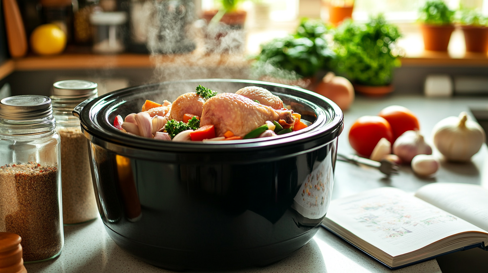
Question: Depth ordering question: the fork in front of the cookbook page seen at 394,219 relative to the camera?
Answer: no

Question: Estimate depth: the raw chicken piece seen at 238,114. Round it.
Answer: 0.67m

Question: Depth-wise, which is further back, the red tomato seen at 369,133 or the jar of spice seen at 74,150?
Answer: the red tomato

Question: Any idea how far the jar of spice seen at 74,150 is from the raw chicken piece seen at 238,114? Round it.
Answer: 0.21m

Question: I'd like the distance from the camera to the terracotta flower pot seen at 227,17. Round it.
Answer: 1.47m

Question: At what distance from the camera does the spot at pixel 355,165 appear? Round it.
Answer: 0.99m

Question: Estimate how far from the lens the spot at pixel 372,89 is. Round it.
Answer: 1.40m

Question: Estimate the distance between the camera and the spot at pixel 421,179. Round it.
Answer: 0.94m

